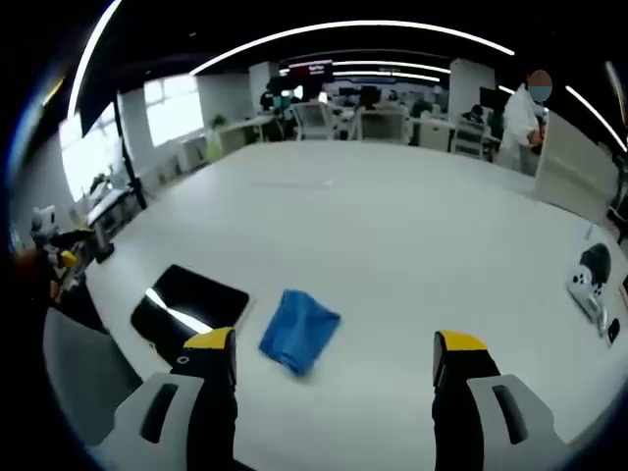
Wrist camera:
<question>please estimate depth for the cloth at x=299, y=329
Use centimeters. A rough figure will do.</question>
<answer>21</answer>
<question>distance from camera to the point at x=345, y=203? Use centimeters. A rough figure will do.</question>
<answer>48</answer>
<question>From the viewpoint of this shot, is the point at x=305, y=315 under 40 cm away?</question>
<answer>yes</answer>
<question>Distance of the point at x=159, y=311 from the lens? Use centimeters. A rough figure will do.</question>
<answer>25</answer>
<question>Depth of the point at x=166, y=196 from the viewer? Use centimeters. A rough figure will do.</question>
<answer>69</answer>
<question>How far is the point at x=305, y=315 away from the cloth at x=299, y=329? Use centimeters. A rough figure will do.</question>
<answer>2</answer>
